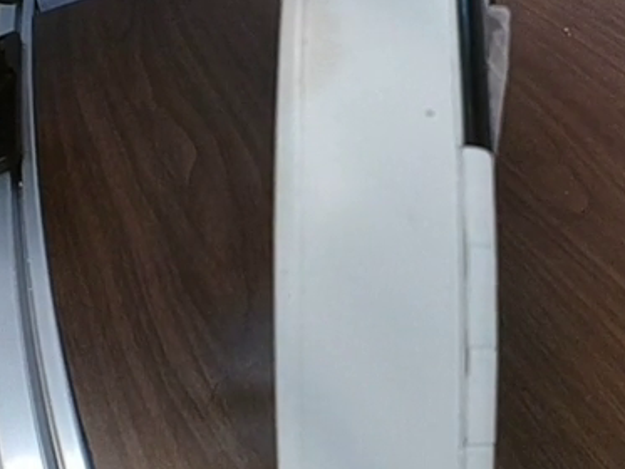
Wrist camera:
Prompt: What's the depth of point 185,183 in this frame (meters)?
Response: About 0.311 meters.

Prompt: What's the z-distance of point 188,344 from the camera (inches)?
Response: About 9.6 inches from the camera.

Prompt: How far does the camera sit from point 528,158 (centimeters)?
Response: It's 31.0 centimeters away.

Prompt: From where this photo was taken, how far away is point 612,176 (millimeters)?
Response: Depth: 297 millimeters.

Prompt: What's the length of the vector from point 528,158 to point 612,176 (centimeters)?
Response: Close to 5.2 centimeters.

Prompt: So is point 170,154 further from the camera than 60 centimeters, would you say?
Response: No

